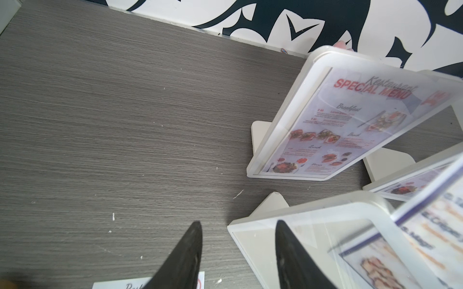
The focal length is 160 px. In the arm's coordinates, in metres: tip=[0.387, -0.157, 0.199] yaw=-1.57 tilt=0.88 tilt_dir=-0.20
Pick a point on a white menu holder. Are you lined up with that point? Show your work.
White menu holder: at (325, 222)
Where the gripper would land if lowered straight down: (210, 217)
Gap right in the image ≈ 0.066 m
Gap up in the image ≈ 0.003 m
Image right, in the arm's axes = (cos(yaw), sin(yaw)) = (cos(-1.57), sin(-1.57)) = (0.001, -1.000)
Image up, in the arm's axes = (-sin(yaw), cos(yaw)) = (1.000, 0.001)
Move = gap right * image right + gap up * image up = 0.066 * (0.001, -1.000) + 0.003 * (1.000, 0.001) = (0.003, -0.066) m
Target = tip + move = (0.387, -0.157) + (0.003, -0.066) = (0.390, -0.223) m
Distance to move = sqrt(0.003^2 + (-0.066)^2) = 0.066 m
Lined up (within 0.02 m)? 0.066 >= 0.02, so no
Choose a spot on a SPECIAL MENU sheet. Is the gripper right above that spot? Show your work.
SPECIAL MENU sheet: at (360, 107)
Where the gripper would land if lowered straight down: (210, 217)
Gap right in the image ≈ 0.134 m
Gap up in the image ≈ 0.101 m
Image right, in the arm's axes = (cos(yaw), sin(yaw)) = (cos(-1.57), sin(-1.57)) = (0.001, -1.000)
Image up, in the arm's axes = (-sin(yaw), cos(yaw)) = (1.000, 0.001)
Move = gap right * image right + gap up * image up = 0.134 * (0.001, -1.000) + 0.101 * (1.000, 0.001) = (0.101, -0.134) m
Target = tip + move = (0.387, -0.157) + (0.101, -0.134) = (0.488, -0.291) m
Distance to move = sqrt(0.101^2 + (-0.134)^2) = 0.168 m
Lined up (within 0.02 m)? 0.168 >= 0.02, so no
